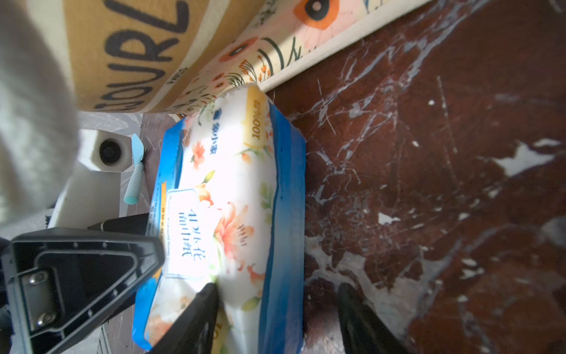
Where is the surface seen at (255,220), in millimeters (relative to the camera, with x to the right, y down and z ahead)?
(-10, 19, 95)

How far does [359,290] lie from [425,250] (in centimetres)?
3.7

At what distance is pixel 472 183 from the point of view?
0.259 feet

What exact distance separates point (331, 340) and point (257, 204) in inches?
3.22

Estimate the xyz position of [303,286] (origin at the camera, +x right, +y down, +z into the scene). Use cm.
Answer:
(1.7, 6.2, 12.3)

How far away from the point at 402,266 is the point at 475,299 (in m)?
0.02

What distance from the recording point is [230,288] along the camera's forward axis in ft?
0.29

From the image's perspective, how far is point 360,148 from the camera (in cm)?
11.3

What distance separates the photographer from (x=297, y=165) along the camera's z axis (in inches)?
4.99

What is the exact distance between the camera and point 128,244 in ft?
0.38

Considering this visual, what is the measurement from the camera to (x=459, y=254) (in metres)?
0.08

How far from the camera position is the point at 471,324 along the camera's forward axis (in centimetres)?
7.3

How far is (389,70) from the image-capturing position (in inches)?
4.26

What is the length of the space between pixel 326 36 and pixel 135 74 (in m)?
0.12

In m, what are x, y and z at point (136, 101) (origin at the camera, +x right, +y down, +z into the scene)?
(-0.092, -0.047, 0.130)

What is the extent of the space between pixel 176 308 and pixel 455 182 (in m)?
0.14

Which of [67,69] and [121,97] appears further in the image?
[121,97]

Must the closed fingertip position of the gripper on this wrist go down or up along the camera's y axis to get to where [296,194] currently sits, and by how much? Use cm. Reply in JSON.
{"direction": "up", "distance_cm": 4.1}

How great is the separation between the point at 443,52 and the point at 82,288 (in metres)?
0.23

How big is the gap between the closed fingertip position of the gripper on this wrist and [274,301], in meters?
0.006

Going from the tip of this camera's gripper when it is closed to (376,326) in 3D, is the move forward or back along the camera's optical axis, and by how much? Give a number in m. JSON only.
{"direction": "back", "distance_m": 0.029}

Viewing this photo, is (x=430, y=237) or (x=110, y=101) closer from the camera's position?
(x=430, y=237)

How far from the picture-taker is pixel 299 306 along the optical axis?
11.7cm

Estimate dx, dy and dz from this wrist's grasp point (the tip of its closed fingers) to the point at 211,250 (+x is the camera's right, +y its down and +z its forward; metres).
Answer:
(-0.032, -0.017, 0.002)

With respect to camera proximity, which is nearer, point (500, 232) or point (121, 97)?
point (500, 232)
